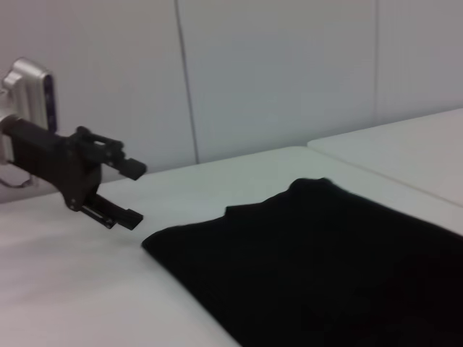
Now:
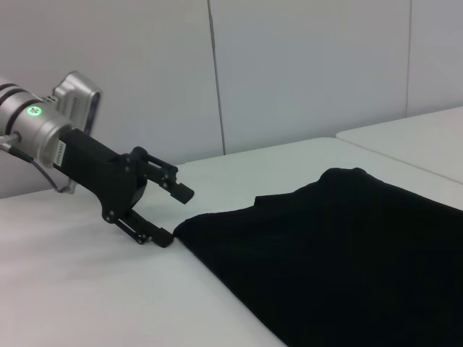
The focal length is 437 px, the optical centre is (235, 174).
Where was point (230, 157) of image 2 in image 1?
[202, 166]
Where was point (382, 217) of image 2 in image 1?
[346, 228]
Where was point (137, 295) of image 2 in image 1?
[103, 309]
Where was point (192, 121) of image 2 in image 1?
[165, 130]
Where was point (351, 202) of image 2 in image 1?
[317, 212]
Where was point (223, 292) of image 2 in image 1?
[189, 304]
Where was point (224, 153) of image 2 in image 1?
[197, 162]
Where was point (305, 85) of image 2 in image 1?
[277, 95]
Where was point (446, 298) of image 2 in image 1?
[401, 308]
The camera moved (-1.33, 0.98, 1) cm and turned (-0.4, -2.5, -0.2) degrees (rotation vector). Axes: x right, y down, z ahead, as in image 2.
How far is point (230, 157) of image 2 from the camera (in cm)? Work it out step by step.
In image 1: (202, 166)
Lens distortion: small
Without the rotation = (202, 166) rotated by (0.4, 2.5, 0.2) degrees = (221, 163)
Disparity in x = 221 - 230 = -9 px, too small to triangulate
Depth ≈ 75.9 cm
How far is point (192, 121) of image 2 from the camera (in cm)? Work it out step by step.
In image 1: (165, 130)
Lens distortion: small
Without the rotation = (165, 130) rotated by (0.4, 2.5, 0.2) degrees = (185, 127)
Disparity in x = 185 - 192 = -7 px, too small to triangulate
Depth ≈ 75.3 cm
